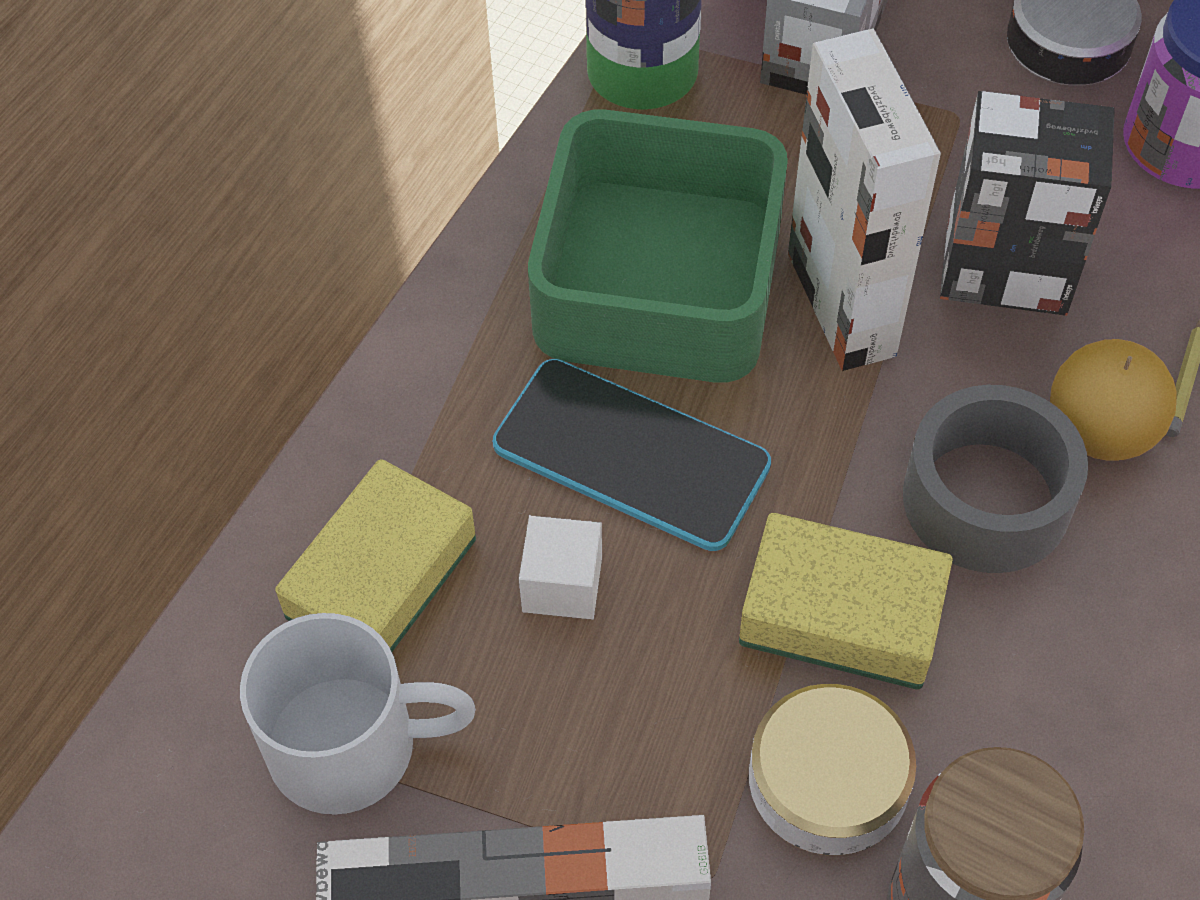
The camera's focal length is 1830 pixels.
measured depth of the phone at (x=633, y=454): 1.073 m
camera depth of the box at (x=860, y=197): 0.992 m
estimated depth of the cube at (x=561, y=567): 0.997 m
